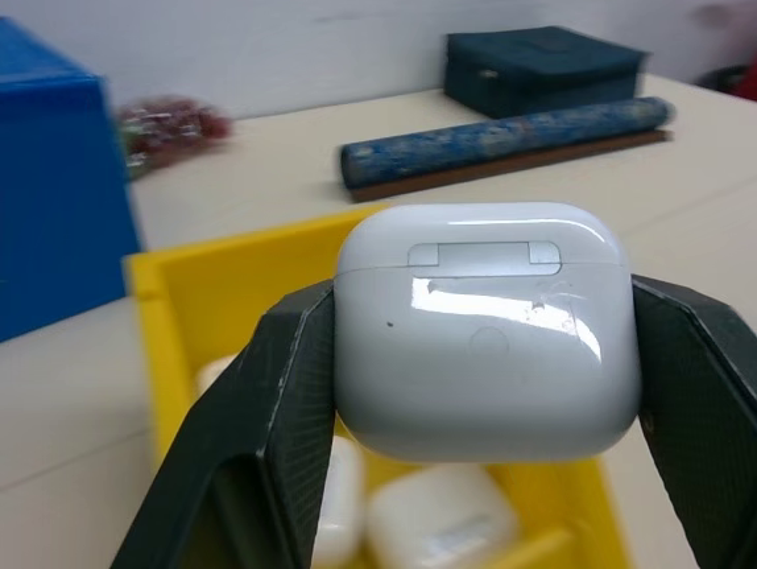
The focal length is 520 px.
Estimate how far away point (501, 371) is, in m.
0.08
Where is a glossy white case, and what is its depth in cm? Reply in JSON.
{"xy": [484, 347], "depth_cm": 8.1}
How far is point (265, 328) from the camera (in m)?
0.08
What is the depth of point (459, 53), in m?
0.68
